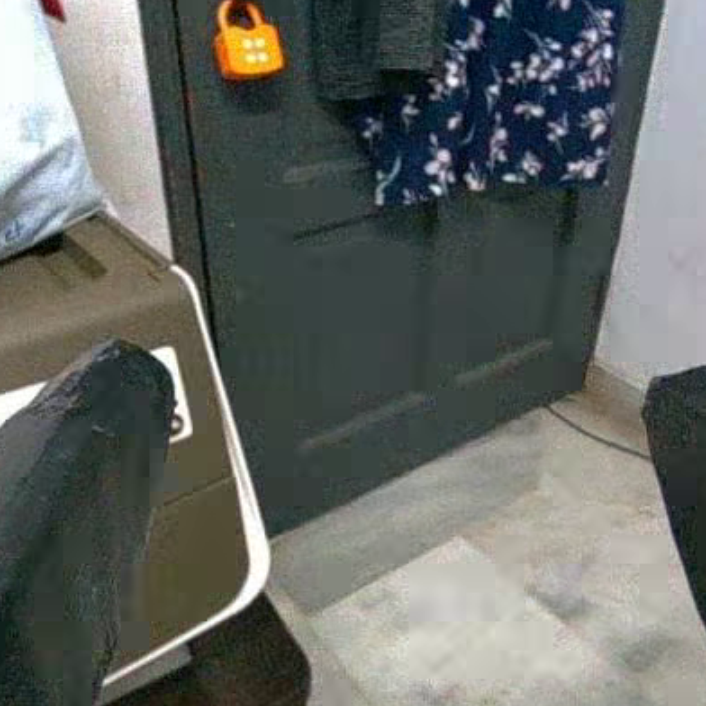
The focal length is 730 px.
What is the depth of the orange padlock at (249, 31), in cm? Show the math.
Real size ≈ 8.0 cm
Opposite edges: (249, 2), (249, 78)
Size in pixels = 78 − 2 = 76 px
Depth = focal length × real size / size in pixels = 730 × 8.0 / 76 = 76.8 cm
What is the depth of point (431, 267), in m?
1.078
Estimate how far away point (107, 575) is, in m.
0.076
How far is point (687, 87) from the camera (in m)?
1.113
